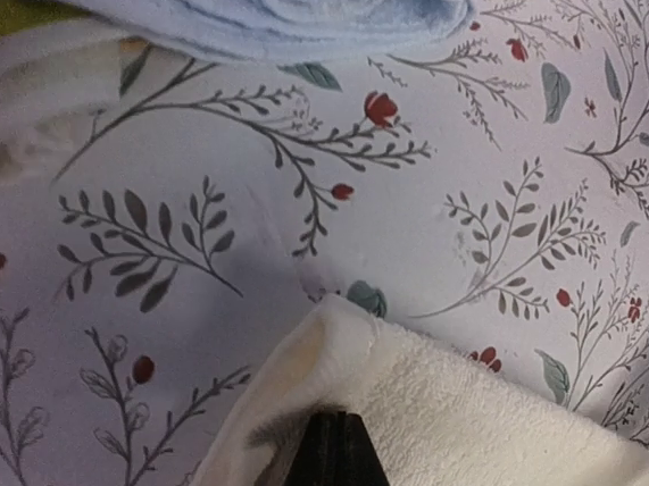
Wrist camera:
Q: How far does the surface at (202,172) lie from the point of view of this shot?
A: Its depth is about 10.1 cm.
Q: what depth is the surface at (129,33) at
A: The camera is 7.0 cm from the surface at (129,33).
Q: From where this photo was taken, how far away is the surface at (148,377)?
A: Somewhere near 9.4 cm.
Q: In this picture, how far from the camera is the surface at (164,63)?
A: Approximately 9.9 cm.
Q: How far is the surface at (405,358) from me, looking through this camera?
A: Somewhere near 10.1 cm.
